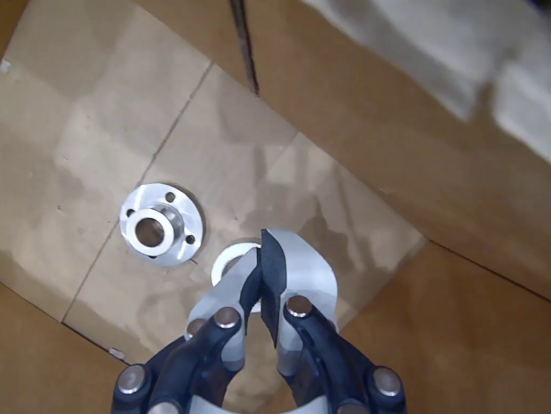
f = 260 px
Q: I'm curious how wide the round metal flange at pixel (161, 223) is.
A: It's about 5.8 centimetres across.
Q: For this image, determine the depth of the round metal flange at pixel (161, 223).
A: Roughly 15.7 centimetres.
